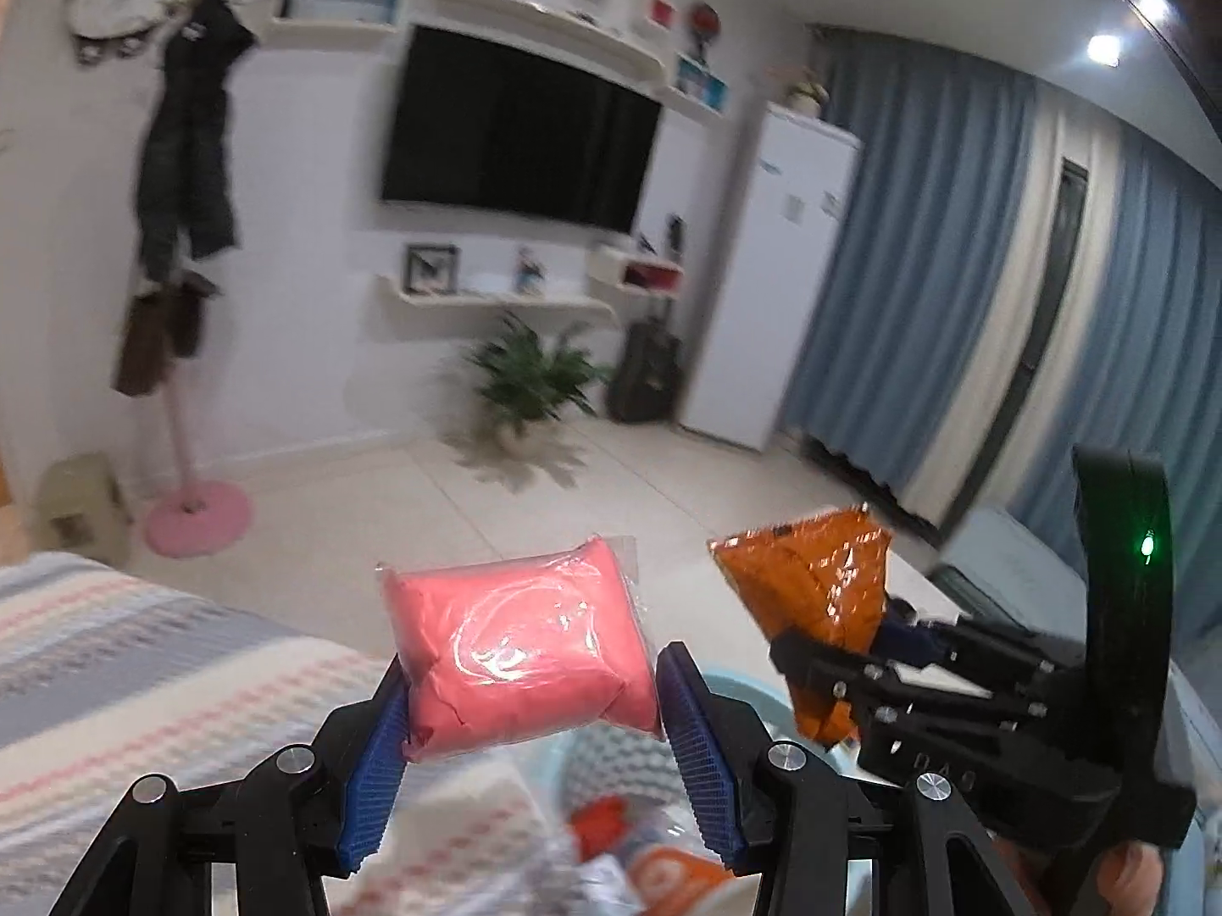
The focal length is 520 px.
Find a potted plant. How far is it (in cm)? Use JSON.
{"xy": [527, 390], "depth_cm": 172.5}
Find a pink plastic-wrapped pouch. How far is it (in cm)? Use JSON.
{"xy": [513, 650], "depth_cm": 10.6}
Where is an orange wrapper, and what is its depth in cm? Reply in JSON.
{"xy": [814, 574], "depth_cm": 18.7}
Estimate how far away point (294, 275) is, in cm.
133.2
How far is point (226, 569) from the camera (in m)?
1.246
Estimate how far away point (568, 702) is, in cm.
10.4
